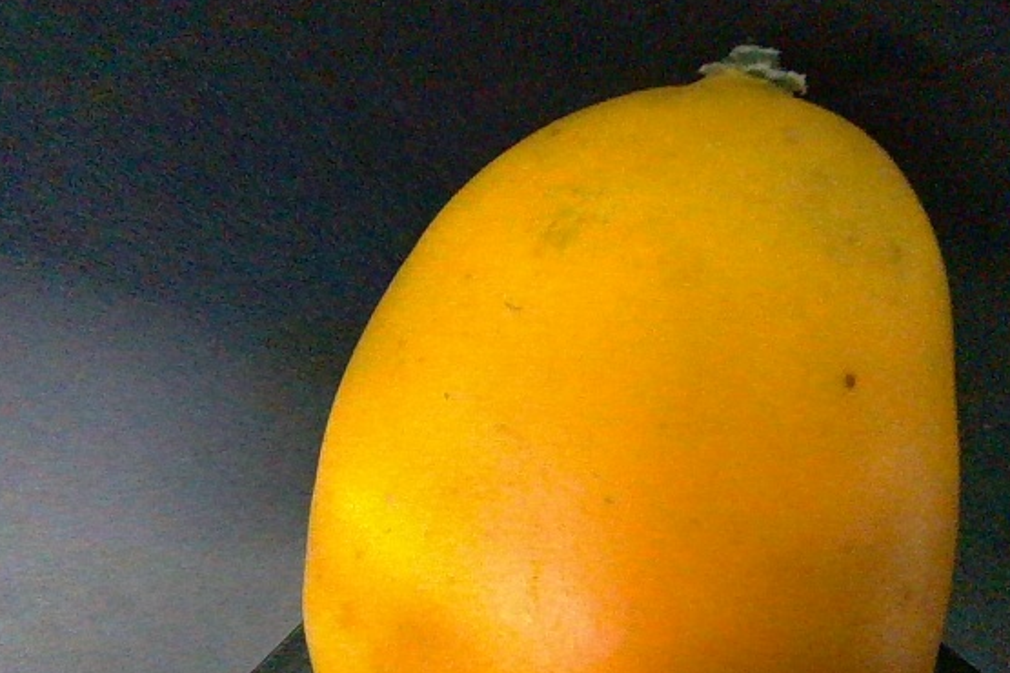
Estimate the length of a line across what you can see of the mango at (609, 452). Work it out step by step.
Actual size ≈ 6.2 cm
Opposite edges: (321, 452), (958, 452)
Apparent size = 958 - 321 = 637 px
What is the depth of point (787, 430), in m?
0.06
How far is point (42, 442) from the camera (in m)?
0.11
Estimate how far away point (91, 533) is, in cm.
11.2
